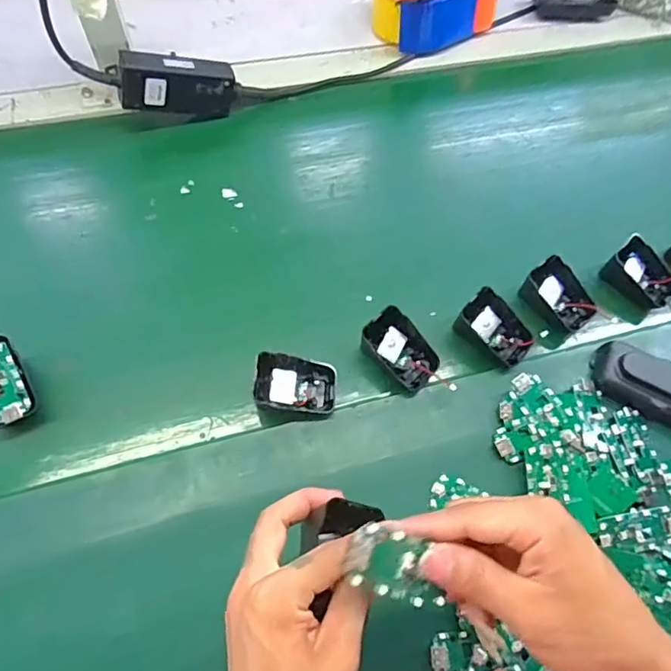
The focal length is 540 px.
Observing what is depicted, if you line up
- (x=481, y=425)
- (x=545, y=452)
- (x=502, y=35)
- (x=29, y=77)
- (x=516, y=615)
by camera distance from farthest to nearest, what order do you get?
(x=502, y=35)
(x=29, y=77)
(x=481, y=425)
(x=545, y=452)
(x=516, y=615)

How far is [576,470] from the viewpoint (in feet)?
1.39

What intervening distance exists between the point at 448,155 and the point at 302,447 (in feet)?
1.24

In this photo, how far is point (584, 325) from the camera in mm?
504

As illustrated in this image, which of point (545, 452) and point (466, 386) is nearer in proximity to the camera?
point (545, 452)

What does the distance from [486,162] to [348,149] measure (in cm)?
15.7

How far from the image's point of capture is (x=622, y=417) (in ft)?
1.49

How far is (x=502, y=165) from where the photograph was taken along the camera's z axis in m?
0.60

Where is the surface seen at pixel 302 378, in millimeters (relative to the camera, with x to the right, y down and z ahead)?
(-28, 37, 462)

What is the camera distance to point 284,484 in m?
0.43

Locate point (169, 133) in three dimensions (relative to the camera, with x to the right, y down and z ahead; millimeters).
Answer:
(-186, -227, 611)

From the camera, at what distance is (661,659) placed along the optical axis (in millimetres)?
252

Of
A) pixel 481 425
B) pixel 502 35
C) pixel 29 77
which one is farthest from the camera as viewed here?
pixel 502 35

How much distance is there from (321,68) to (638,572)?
24.31 inches

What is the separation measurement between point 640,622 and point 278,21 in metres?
0.76

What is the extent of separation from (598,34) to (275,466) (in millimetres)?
752

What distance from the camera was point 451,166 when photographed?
1.984 ft

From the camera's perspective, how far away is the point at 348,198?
1.902ft

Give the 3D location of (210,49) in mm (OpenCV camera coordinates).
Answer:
(-159, -366, 692)

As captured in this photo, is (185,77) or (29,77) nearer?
(185,77)

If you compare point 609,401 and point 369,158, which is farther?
point 369,158

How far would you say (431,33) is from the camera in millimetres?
667

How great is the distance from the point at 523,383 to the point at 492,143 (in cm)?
31.8
